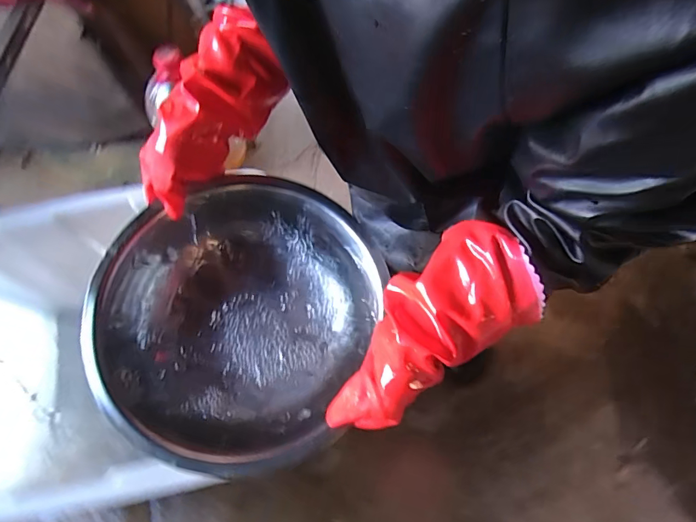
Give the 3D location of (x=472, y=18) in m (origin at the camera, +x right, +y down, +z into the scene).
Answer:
(0.062, -0.120, 0.214)

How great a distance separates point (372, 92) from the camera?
32.0 cm

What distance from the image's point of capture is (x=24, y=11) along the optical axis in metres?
0.844

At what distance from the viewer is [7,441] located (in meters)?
0.831

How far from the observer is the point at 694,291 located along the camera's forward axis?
3.886 feet

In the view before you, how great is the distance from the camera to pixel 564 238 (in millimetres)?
350

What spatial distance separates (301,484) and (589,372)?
806mm

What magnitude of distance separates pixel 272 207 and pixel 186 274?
146 mm

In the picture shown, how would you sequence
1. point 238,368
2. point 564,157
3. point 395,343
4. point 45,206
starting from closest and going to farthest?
point 564,157 → point 395,343 → point 238,368 → point 45,206

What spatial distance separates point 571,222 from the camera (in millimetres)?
333

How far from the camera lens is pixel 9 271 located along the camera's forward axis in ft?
2.790

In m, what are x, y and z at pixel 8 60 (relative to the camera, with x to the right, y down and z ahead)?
(-0.633, -0.374, 0.805)

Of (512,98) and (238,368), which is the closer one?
(512,98)

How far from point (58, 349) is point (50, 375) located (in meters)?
0.065

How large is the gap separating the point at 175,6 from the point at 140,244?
761 millimetres

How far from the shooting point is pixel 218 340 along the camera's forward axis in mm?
513

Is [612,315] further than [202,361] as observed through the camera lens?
Yes

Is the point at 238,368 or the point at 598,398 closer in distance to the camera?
the point at 238,368

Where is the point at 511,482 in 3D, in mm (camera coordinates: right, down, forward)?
(395, 535, 1041)

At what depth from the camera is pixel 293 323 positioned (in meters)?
0.529

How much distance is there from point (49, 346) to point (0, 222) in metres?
0.324

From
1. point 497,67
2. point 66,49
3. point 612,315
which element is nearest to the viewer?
point 497,67

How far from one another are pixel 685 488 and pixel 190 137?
1.282 metres
